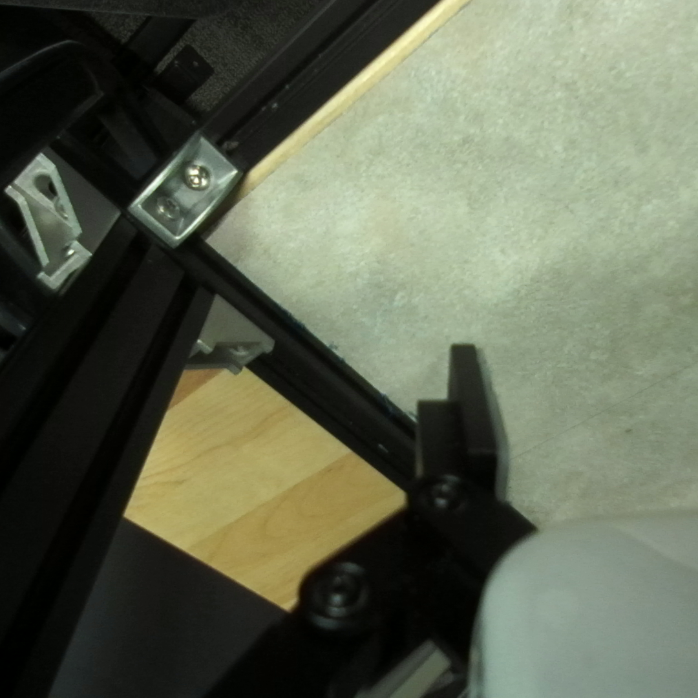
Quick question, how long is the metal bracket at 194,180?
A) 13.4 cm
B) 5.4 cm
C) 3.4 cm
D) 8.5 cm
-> C
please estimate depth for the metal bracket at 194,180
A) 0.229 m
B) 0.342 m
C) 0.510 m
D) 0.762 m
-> A
